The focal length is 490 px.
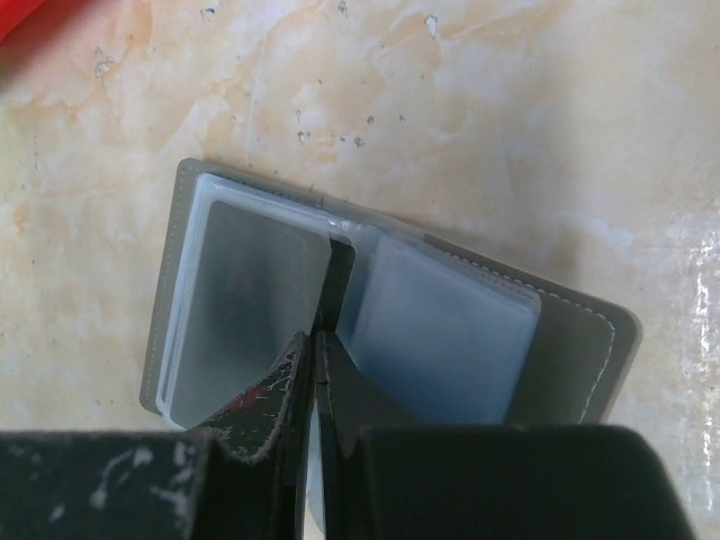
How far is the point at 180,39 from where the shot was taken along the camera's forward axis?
17.9 centimetres

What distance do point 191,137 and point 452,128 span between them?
0.10 m

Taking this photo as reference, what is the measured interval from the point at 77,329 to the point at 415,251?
16.8cm

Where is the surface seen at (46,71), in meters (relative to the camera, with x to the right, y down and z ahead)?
(-0.141, -0.089, 0.209)

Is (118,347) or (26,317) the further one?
(26,317)

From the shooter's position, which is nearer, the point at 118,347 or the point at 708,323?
the point at 708,323

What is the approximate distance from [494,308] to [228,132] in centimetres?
11.3

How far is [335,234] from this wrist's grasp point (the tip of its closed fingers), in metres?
0.03

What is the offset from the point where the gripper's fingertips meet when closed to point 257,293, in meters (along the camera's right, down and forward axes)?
(-0.021, -0.014, 0.013)

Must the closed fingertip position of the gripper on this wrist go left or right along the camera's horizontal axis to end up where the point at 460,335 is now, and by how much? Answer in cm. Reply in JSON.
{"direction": "right", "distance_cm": 4.0}

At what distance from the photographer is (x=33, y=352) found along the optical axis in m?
0.23

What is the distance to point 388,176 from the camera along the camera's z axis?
6.03 inches

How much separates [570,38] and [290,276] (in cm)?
10.3

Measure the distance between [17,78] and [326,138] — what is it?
167 mm

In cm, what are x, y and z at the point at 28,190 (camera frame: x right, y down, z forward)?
(-15.8, -3.8, 22.0)

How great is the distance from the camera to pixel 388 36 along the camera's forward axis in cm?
14.9

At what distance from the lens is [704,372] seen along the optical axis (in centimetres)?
12.7

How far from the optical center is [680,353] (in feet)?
0.42

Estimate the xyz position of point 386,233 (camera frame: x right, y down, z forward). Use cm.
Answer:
(0.8, -1.1, 14.7)

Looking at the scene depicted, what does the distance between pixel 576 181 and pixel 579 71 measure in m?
0.03

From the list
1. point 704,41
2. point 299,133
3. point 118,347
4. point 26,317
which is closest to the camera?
point 704,41

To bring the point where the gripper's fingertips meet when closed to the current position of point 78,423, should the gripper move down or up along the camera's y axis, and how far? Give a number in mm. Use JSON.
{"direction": "down", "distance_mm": 52}

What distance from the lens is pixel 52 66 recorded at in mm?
207

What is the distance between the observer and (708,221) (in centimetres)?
12.4

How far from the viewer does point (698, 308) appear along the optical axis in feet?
0.41

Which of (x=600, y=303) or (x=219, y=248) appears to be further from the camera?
(x=219, y=248)

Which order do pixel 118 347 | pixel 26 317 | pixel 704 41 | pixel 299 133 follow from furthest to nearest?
pixel 26 317
pixel 118 347
pixel 299 133
pixel 704 41
